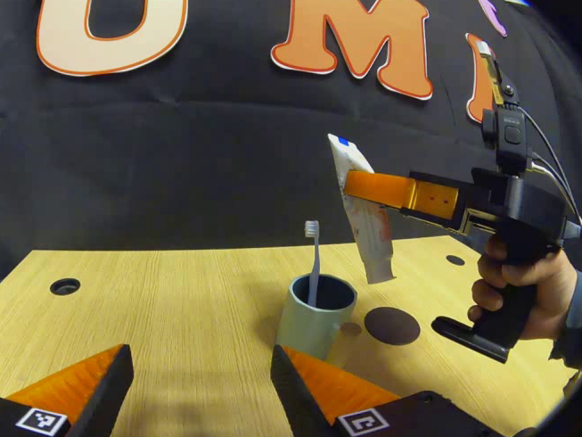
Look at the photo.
From the viewpoint of this photo, the spot at pixel (86, 156) is 39.8 centimetres away.
The spot at pixel (397, 276) has a depth from the camera of 58.2 centimetres.
The spot at pixel (263, 120) has a depth from the camera of 47.7 centimetres.
Relative to the camera, the spot at pixel (4, 153) sits at a depth of 31.9 centimetres.
The distance between the lens and the spot at pixel (195, 107) is 42.6 centimetres.
In this image, the depth of the spot at pixel (107, 131) is roughly 39.1 centimetres.
